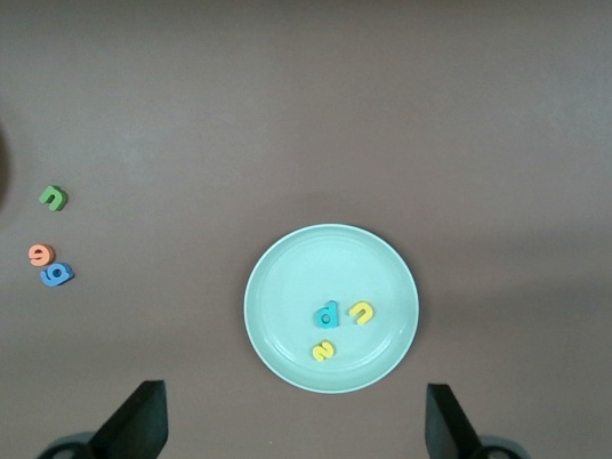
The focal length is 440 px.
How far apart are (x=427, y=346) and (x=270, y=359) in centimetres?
18.7

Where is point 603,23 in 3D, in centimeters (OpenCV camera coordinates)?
(32.4, -22.5, 46.2)

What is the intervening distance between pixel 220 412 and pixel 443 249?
0.339 meters

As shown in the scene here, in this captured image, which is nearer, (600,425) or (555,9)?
(555,9)

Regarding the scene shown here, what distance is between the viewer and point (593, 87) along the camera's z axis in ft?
1.544

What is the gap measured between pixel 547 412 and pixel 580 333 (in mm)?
105

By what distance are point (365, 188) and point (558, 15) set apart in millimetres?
282

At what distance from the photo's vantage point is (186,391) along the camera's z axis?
55.4cm

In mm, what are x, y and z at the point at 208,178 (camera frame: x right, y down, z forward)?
(-113, -59, 520)

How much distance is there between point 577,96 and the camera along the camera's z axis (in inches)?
18.63

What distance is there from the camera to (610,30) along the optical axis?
46.2cm

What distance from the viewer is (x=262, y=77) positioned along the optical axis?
0.501 metres

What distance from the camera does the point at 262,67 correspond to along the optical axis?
500mm

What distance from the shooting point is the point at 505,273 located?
0.502 m

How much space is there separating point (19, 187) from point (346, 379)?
0.450 m

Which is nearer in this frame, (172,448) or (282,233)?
(282,233)

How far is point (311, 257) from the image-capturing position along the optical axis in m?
0.514

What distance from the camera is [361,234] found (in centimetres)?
49.0

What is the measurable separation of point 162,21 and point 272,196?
23.2cm

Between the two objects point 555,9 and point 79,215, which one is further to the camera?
point 79,215

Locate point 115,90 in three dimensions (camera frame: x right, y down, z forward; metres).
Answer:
(-0.218, -0.159, 0.518)
